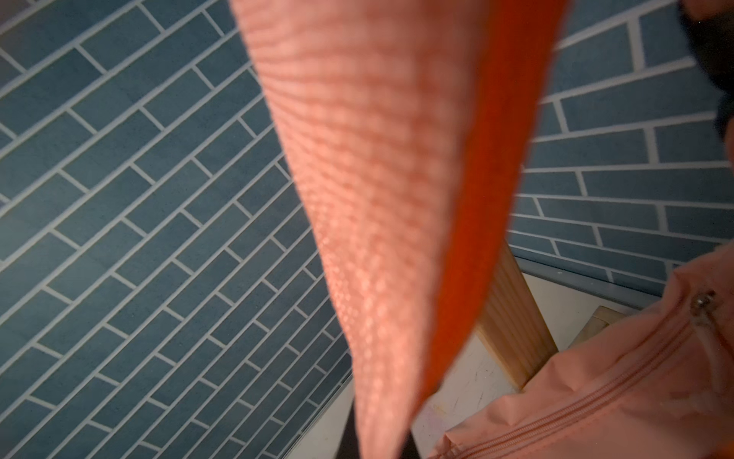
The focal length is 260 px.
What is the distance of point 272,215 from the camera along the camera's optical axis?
0.454 m

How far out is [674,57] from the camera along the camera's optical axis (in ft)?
0.564

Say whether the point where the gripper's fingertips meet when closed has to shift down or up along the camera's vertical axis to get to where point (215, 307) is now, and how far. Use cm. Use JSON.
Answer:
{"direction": "down", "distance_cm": 6.2}

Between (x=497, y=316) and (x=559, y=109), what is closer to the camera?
(x=497, y=316)

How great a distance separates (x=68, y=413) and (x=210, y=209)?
348mm

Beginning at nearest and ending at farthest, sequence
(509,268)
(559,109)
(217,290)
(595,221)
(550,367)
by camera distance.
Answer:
1. (509,268)
2. (550,367)
3. (559,109)
4. (595,221)
5. (217,290)

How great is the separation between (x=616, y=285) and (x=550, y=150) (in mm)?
218

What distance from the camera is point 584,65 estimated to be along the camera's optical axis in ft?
0.684

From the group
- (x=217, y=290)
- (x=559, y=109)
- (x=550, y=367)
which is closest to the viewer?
(x=550, y=367)

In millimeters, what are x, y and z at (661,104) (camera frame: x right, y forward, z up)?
(217, 192, 93)

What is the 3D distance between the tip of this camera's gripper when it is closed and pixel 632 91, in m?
0.275

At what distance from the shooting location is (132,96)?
354mm

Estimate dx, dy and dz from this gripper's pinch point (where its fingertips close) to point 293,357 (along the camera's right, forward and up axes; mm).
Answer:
(-154, 423, -173)

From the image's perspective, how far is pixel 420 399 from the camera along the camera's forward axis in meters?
0.083

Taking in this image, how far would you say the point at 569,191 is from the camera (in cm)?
30.2

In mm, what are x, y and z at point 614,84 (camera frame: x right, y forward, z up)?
(193, 203, 113)

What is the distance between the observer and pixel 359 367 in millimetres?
93

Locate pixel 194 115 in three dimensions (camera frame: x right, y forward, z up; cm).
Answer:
(-26.3, 38.5, 17.0)

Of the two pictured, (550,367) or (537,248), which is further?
(537,248)

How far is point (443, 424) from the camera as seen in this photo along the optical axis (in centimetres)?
7.0

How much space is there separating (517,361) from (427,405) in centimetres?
13.8

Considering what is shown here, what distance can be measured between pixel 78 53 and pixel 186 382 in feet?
1.539

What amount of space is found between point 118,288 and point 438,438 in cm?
50.4

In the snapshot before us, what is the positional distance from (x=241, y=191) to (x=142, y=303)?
0.218 meters

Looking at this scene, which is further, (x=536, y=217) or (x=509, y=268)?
(x=536, y=217)

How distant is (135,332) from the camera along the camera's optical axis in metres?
0.401

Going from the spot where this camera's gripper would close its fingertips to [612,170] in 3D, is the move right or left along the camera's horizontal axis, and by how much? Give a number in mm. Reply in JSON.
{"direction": "right", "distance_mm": 234}
